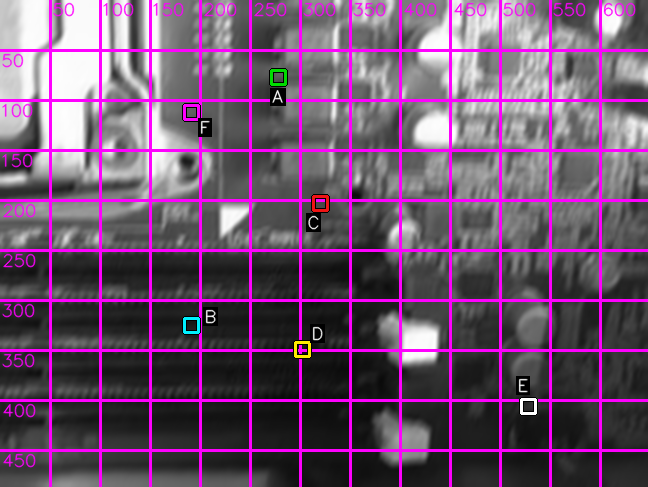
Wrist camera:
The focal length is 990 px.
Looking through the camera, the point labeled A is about 179 millimeters away.
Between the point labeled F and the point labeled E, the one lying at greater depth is the point labeled E.
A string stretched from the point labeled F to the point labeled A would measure 17 millimeters.
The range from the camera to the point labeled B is 189 millimeters.
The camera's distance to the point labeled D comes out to 194 millimeters.
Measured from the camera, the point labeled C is 188 millimeters away.
